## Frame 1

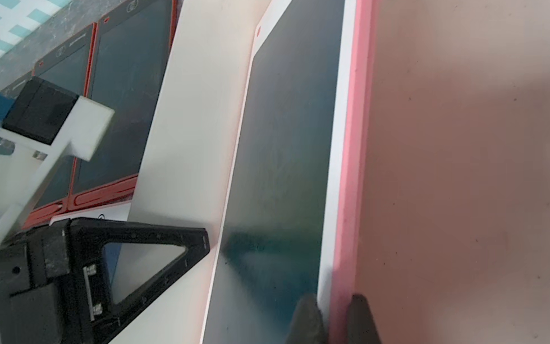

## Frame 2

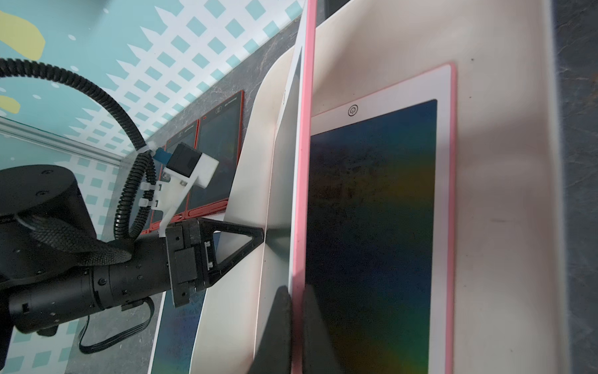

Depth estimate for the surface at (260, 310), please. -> 25.4 cm
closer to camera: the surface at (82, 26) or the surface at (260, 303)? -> the surface at (260, 303)
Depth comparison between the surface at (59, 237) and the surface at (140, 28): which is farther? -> the surface at (140, 28)
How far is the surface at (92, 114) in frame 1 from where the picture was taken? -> 24.2 cm
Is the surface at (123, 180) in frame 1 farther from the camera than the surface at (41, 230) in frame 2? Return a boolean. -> true
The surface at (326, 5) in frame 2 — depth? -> 25.9 cm
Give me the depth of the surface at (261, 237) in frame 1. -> 16.8 cm
